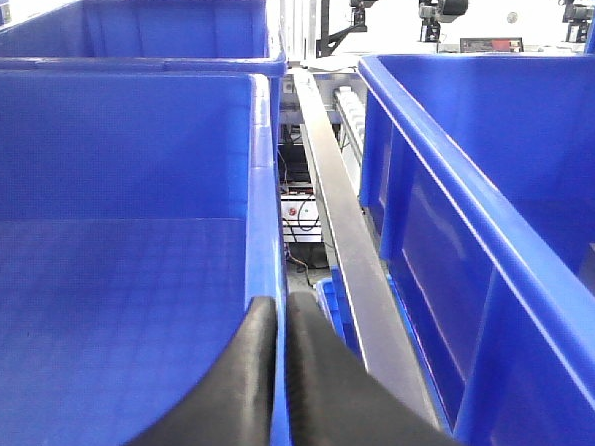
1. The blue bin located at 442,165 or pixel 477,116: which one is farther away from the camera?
pixel 477,116
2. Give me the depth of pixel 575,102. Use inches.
20.7 in
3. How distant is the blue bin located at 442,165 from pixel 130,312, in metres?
0.267 m
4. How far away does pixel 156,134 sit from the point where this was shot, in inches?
18.5 in
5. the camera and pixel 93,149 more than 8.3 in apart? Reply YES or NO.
YES
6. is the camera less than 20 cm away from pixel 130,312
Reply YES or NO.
NO
